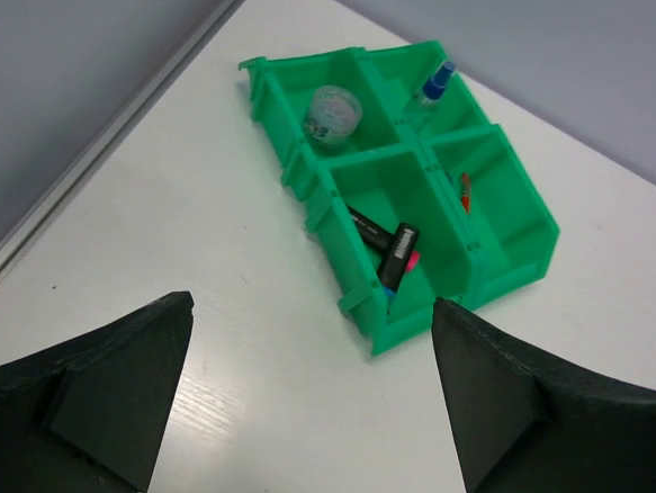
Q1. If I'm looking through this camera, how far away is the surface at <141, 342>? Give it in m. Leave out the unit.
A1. 0.109

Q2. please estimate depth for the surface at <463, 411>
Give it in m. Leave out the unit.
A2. 0.113

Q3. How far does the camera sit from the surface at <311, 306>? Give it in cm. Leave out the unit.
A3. 43.4

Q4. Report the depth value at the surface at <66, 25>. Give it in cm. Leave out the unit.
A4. 36.4

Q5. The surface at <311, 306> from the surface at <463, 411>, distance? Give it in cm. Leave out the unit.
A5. 32.6

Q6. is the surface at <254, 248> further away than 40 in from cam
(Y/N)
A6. N.

